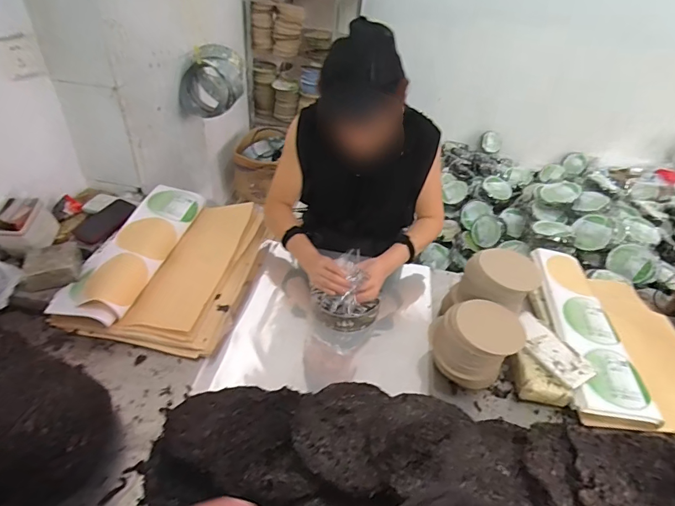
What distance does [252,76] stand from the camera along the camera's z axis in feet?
6.844

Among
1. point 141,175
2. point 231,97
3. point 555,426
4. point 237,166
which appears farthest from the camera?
point 237,166

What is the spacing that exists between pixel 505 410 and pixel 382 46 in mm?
751

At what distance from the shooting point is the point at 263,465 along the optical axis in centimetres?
62.6

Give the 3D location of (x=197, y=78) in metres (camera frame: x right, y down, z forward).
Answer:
(-0.453, -0.565, 1.316)

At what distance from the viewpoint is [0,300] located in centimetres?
81.8

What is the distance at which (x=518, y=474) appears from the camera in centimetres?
64.8

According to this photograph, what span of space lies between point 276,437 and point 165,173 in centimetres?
96.1

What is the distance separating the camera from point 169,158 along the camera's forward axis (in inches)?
51.46

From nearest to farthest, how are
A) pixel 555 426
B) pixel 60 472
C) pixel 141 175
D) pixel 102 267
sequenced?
1. pixel 60 472
2. pixel 555 426
3. pixel 102 267
4. pixel 141 175

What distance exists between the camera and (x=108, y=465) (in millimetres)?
694

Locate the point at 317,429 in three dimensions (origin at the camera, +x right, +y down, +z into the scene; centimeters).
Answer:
(-3.2, 28.6, 65.8)

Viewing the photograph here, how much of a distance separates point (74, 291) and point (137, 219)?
0.792 feet

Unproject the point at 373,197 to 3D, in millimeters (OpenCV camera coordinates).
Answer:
(93, -141, 1035)

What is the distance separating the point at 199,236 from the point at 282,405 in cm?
58.2

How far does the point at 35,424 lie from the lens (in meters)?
0.556

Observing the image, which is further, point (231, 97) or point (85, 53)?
point (231, 97)

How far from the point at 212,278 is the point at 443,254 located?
1203 mm

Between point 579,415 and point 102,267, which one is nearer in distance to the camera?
point 579,415

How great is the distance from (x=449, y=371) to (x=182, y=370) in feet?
1.807

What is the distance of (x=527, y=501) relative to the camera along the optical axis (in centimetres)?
61.8

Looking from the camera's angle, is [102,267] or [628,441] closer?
[628,441]

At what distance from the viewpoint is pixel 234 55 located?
4.135 ft
